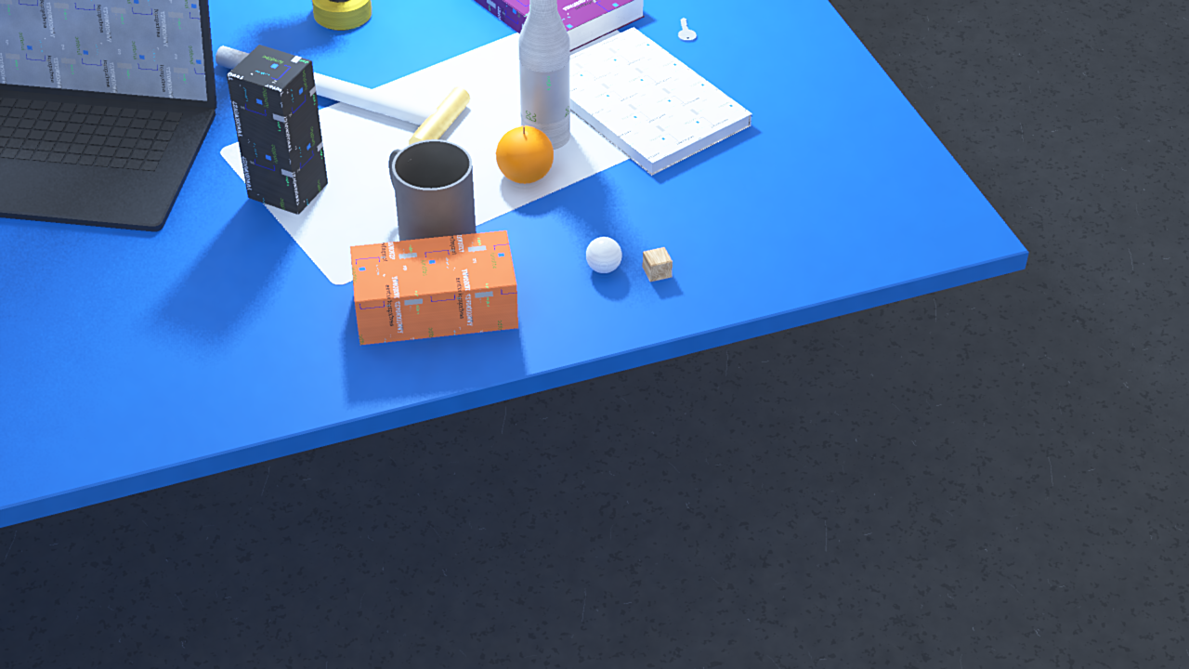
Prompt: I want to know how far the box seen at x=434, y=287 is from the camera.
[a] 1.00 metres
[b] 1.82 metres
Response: [b]

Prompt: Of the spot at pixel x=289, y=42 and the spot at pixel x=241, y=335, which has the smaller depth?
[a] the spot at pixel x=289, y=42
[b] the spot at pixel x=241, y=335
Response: [b]

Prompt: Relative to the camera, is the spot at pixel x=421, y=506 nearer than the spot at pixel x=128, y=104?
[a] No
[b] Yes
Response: [a]

